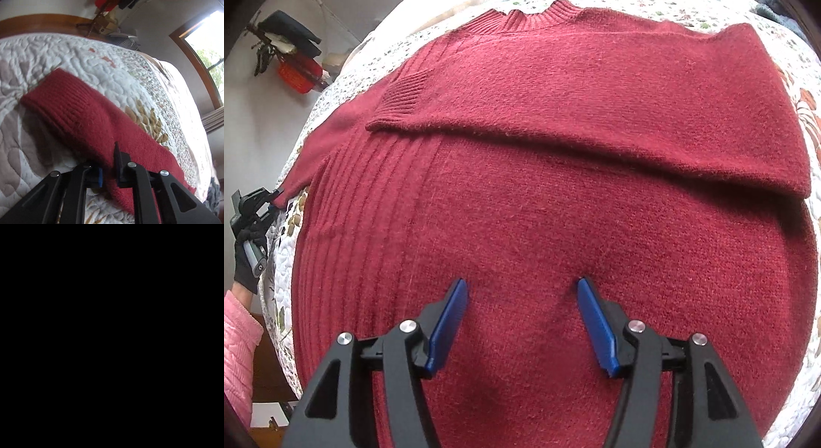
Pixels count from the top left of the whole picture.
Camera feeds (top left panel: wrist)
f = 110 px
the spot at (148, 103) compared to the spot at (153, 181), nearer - The spot at (153, 181).
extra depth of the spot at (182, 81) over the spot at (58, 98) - 75.8 cm.
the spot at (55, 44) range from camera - 14.3 cm.
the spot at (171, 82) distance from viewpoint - 57.8 cm.
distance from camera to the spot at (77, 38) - 20.1 cm.
